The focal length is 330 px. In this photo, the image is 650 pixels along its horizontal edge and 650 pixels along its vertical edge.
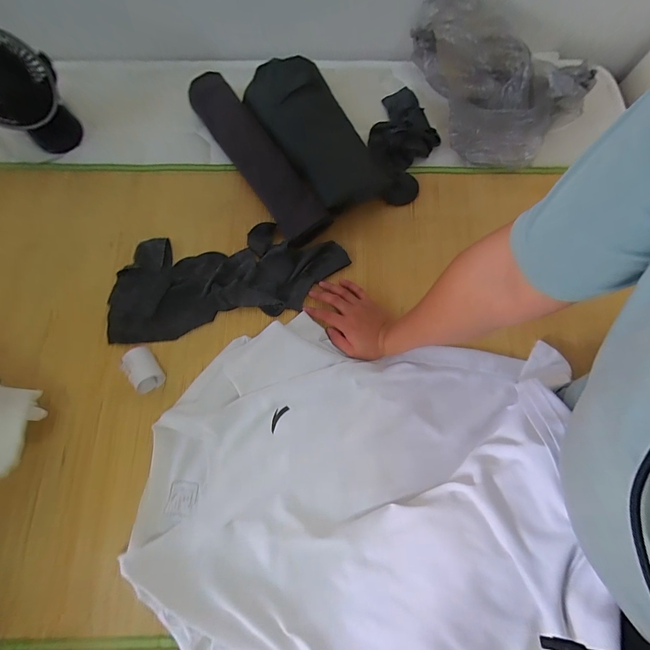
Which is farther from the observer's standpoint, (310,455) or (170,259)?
(170,259)

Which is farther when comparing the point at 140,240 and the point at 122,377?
the point at 140,240

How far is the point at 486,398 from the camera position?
52.8cm

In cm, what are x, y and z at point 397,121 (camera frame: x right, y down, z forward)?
(14.2, -39.8, 64.5)

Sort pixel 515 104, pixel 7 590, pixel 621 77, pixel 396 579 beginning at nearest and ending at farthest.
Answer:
pixel 396 579 → pixel 7 590 → pixel 515 104 → pixel 621 77

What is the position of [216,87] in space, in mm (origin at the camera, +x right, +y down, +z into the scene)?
(-203, -444, 617)

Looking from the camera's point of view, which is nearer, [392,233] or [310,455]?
[310,455]

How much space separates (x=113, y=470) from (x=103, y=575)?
0.132m

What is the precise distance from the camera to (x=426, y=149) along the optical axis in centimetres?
65.0

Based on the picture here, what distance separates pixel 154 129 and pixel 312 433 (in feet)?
2.165

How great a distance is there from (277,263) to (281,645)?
1.728 feet

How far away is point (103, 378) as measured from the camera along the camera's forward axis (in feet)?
1.696

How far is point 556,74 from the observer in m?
0.611

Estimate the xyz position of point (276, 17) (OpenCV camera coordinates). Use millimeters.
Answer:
(-69, -436, 468)

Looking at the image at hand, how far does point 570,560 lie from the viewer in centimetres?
33.1

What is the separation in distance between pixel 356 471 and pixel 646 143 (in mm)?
468

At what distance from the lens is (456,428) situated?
516mm

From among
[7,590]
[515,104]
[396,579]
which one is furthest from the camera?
[515,104]

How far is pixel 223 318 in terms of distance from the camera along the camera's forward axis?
55.5 centimetres

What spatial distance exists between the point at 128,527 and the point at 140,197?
54.3 cm

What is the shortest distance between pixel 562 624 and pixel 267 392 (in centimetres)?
41.8

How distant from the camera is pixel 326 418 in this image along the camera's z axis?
51.6cm

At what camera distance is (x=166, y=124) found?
0.656 m
